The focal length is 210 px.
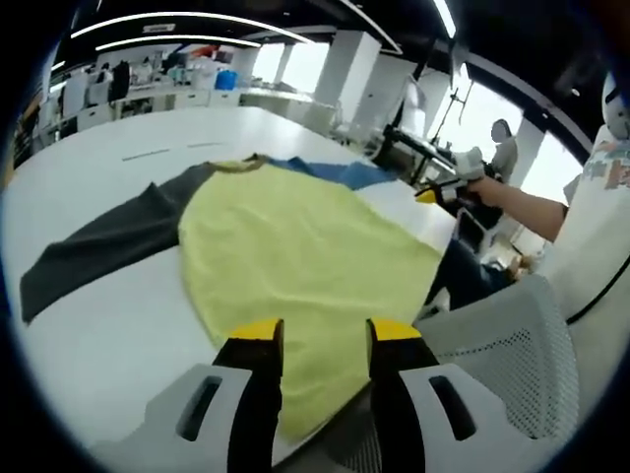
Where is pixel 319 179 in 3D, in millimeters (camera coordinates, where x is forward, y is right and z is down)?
(437, -8, -111)

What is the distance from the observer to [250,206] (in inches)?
11.69

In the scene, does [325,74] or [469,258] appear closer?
[469,258]

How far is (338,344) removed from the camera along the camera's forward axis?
0.591ft

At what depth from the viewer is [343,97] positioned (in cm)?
345.0

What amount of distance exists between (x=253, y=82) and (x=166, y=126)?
483.9cm

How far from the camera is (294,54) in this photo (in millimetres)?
3904

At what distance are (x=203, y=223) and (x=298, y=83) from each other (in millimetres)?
5455

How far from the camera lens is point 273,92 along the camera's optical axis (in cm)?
280.2

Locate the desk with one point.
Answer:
(108, 326)

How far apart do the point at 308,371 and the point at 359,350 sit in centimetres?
5.6

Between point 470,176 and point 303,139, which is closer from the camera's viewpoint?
point 470,176

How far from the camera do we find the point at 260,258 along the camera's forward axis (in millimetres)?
232

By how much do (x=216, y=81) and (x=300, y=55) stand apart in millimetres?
3516

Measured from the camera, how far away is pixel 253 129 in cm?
62.3

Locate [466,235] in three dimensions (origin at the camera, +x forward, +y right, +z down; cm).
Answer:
(135.9, 112.3, 2.5)

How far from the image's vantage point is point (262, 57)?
402.9 cm

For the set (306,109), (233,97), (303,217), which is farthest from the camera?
(306,109)
